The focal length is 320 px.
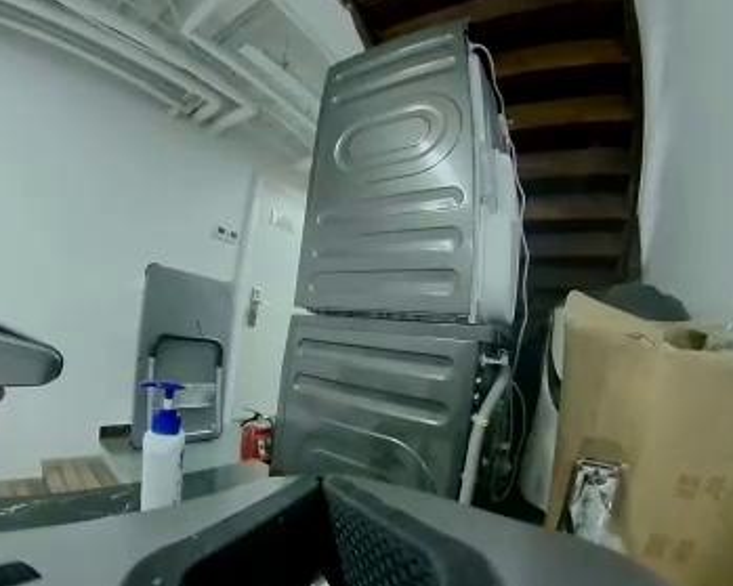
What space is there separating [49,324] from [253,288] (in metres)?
1.47

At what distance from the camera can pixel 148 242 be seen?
1.71 metres

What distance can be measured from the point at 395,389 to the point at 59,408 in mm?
1837

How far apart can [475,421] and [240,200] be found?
2334mm

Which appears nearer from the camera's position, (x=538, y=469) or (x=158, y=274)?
(x=538, y=469)

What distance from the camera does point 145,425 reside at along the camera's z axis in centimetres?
144.2

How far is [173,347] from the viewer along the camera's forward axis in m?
1.65

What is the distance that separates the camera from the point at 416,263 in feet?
2.29

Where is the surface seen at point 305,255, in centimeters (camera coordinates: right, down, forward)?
(-16.5, -10.5, 85.6)

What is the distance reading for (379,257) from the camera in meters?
0.74

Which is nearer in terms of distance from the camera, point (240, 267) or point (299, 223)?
point (240, 267)

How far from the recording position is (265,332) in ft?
8.35

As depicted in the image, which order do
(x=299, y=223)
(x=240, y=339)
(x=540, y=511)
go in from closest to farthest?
1. (x=540, y=511)
2. (x=240, y=339)
3. (x=299, y=223)

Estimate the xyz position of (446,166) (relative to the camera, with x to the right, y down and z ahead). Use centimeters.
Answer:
(18.3, -28.5, 70.2)

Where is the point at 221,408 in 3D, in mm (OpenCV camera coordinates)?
(-971, 779, 1912)

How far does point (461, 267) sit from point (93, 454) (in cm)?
212.1

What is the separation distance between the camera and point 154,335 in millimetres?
1564

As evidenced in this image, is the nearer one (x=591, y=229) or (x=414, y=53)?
(x=414, y=53)

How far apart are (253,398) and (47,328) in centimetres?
160.5

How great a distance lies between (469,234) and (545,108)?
4.195 feet

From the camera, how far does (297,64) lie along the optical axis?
181.8cm

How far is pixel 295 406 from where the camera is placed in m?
0.79

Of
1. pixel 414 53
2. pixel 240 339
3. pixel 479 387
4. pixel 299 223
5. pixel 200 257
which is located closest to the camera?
pixel 479 387
